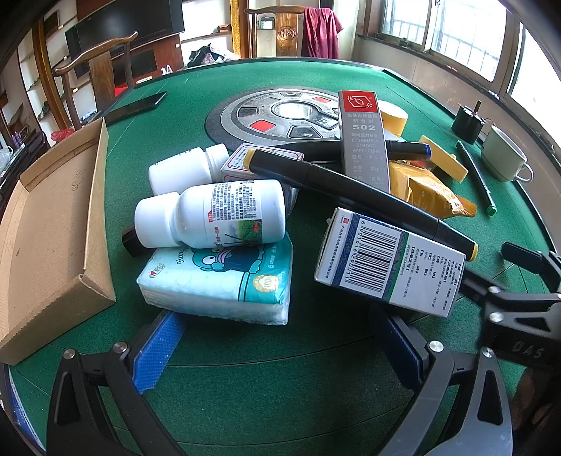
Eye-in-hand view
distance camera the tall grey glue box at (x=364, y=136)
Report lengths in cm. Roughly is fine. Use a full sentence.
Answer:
In this image, the depth of the tall grey glue box at (x=364, y=136) is roughly 13 cm.
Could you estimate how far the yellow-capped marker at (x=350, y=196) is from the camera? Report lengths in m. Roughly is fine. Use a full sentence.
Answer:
The range from the camera to the yellow-capped marker at (x=350, y=196) is 0.10 m.
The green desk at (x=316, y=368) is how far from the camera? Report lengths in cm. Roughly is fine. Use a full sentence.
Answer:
The depth of the green desk at (x=316, y=368) is 10 cm.
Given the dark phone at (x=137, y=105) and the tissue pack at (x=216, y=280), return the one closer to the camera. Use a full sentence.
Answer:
Of the tissue pack at (x=216, y=280) and the dark phone at (x=137, y=105), the one nearer the lens is the tissue pack.
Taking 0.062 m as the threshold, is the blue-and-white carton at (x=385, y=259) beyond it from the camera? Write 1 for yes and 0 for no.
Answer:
1
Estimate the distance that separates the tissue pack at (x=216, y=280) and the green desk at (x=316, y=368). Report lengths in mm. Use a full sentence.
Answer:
The actual distance between the tissue pack at (x=216, y=280) and the green desk at (x=316, y=368) is close to 70 mm.
